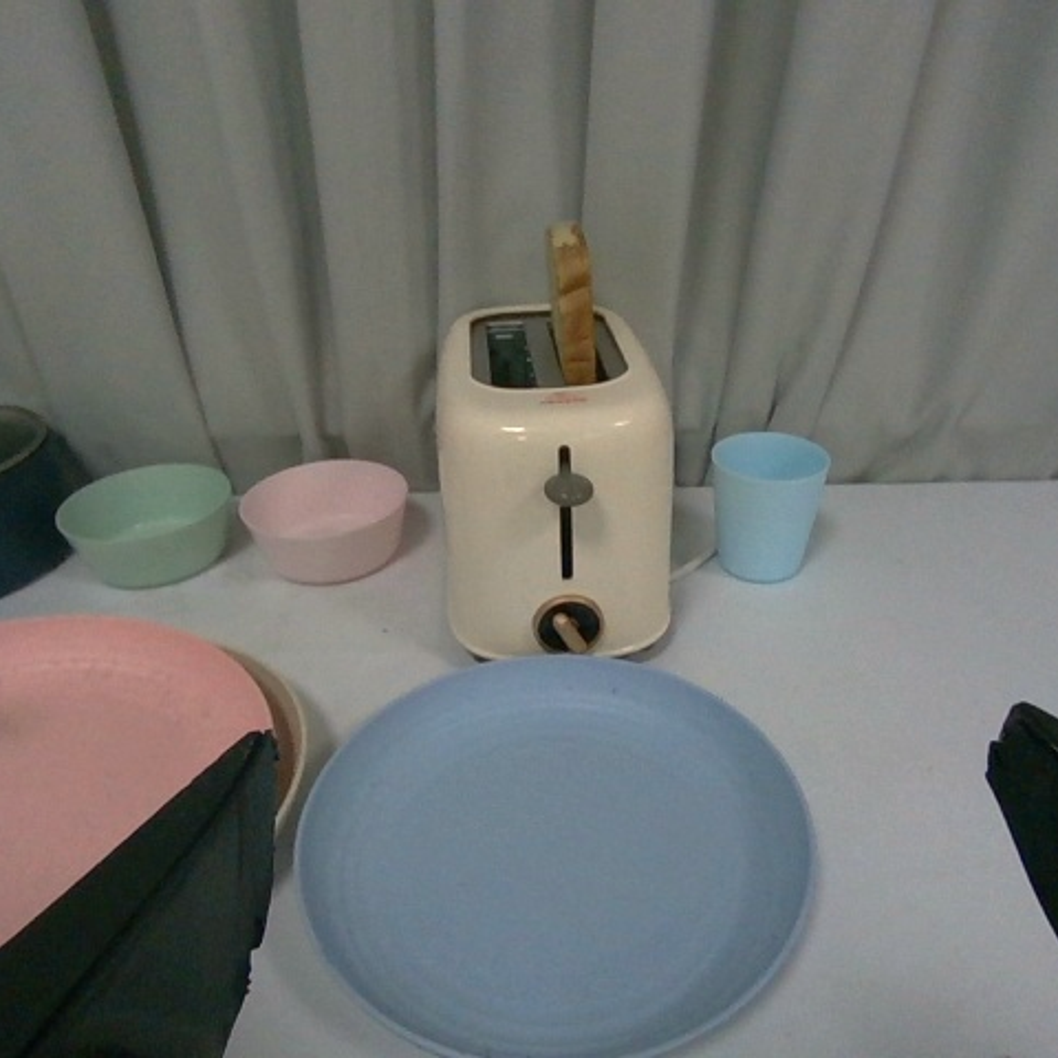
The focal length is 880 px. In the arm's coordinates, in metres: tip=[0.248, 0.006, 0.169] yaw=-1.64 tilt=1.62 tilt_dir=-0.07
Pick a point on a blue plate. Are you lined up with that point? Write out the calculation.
Blue plate: pixel (549, 849)
Going straight down, the gripper lands: below the image
Gap right in the image ~ -0.006 m
Gap up in the image ~ 0.212 m
Image right, in the arm's axes = (cos(yaw), sin(yaw)) = (cos(-1.64), sin(-1.64)) = (-0.069, -0.998)
Image up, in the arm's axes = (-sin(yaw), cos(yaw)) = (0.998, -0.069)
Move = gap right * image right + gap up * image up = -0.006 * (-0.069, -0.998) + 0.212 * (0.998, -0.069) = (0.212, -0.009) m
Goal = tip + move = (0.248, 0.006) + (0.212, -0.009) = (0.460, -0.003) m
Distance to move = sqrt(0.212**2 + (-0.009)**2) = 0.212 m
Lined up (within 0.02 m)? 0.212 >= 0.02, so no
